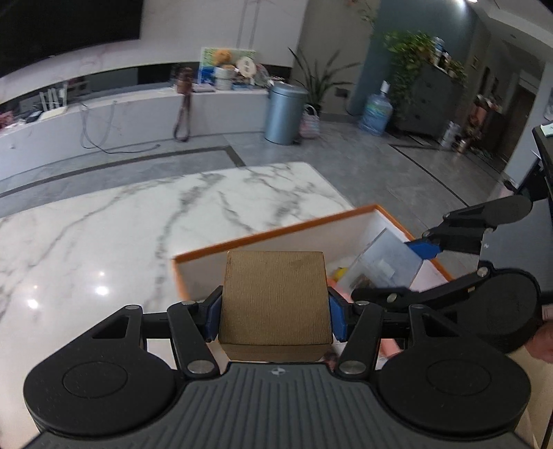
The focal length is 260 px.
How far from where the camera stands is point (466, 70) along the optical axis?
245.2 cm

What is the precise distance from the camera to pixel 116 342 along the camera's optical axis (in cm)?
6.2

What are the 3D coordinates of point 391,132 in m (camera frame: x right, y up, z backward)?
(1.235, 1.074, -2.489)

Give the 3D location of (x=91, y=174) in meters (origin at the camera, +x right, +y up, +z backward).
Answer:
(-1.042, 0.313, -1.141)

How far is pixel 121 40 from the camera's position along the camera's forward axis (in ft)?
3.372

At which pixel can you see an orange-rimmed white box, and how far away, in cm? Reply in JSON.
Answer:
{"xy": [276, 235], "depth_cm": 28.4}

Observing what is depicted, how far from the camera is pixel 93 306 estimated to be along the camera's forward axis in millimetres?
277

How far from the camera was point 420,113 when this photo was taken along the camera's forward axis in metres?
2.352

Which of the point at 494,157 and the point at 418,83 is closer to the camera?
the point at 418,83

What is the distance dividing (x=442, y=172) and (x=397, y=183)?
88.6 centimetres

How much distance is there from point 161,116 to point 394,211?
1.518 m

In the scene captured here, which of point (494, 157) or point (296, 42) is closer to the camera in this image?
point (296, 42)

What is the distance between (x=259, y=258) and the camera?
0.467 ft

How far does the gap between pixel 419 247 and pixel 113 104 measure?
1.660 meters

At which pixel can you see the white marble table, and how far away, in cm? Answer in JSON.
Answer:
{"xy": [121, 235], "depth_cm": 37.8}

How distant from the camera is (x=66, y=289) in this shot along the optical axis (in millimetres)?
279

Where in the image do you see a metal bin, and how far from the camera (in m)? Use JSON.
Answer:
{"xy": [284, 112], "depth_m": 1.561}

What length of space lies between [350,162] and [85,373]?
1.819 metres

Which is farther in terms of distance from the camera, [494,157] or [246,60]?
[494,157]

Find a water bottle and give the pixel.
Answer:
[376,110]

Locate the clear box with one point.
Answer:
(386, 262)

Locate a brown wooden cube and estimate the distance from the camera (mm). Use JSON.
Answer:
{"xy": [274, 296], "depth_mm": 128}

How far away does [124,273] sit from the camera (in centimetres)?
32.8
